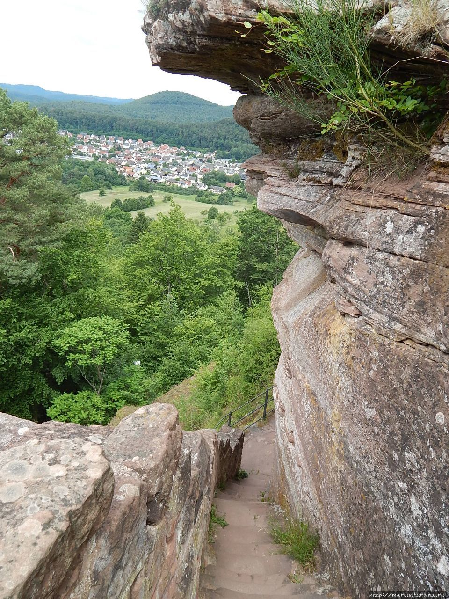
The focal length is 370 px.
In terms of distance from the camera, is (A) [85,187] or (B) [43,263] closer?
(B) [43,263]

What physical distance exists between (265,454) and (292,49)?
32.9 feet

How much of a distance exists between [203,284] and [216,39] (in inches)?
794

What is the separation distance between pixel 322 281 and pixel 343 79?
332 centimetres

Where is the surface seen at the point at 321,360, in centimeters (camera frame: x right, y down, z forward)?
(128, 80, 490)

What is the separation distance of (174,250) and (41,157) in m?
9.93

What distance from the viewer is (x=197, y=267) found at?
2559 cm

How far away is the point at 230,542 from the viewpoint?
610 centimetres

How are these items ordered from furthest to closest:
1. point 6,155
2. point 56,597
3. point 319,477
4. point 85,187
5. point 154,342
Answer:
point 85,187
point 154,342
point 6,155
point 319,477
point 56,597

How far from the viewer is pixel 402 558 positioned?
3738 millimetres

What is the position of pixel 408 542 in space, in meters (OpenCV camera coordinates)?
(1.81, 2.38, 3.66)

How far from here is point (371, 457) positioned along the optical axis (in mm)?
4012

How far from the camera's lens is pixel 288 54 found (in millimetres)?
4234

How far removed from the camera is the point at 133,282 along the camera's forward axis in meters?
24.1

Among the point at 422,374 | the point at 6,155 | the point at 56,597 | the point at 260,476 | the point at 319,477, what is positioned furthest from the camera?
the point at 6,155

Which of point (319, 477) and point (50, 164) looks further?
point (50, 164)

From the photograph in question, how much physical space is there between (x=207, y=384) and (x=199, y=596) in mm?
10834

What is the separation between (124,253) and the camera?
1208 inches

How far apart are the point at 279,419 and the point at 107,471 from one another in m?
5.31

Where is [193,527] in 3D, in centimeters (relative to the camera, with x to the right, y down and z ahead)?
(-38, 281, 460)

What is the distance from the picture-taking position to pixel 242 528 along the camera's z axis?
256 inches

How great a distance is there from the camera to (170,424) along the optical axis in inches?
170

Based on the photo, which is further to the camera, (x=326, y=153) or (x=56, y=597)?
(x=326, y=153)
